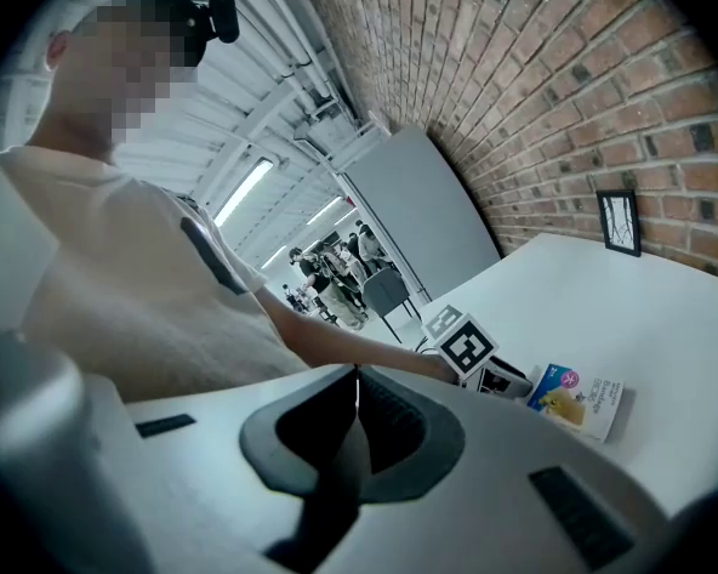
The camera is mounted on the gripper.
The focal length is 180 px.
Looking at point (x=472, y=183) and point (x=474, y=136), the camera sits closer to point (x=474, y=136).
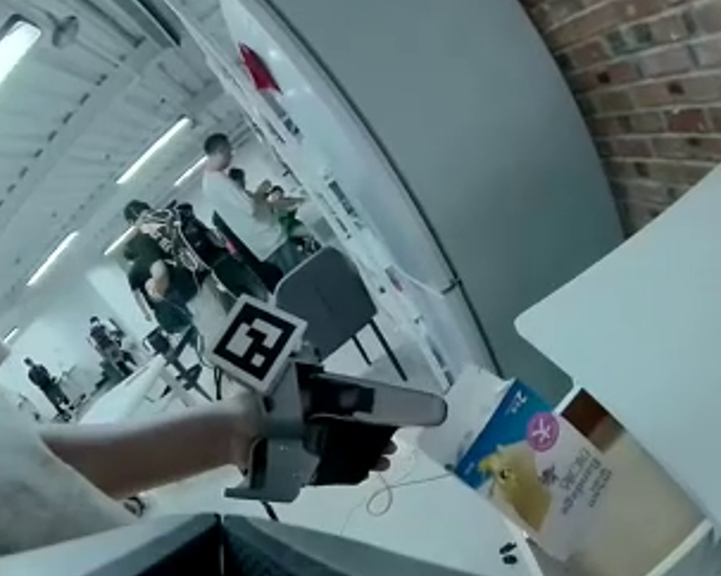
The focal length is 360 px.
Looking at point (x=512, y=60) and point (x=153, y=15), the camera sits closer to point (x=512, y=60).
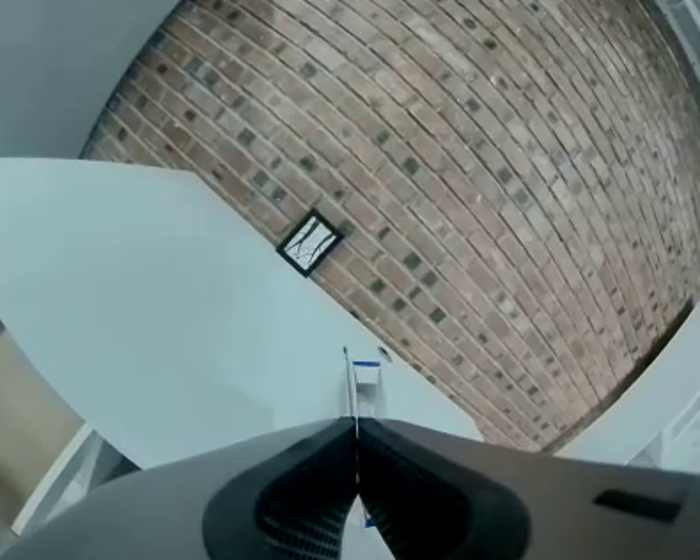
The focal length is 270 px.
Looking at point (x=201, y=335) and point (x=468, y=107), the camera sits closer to point (x=201, y=335).
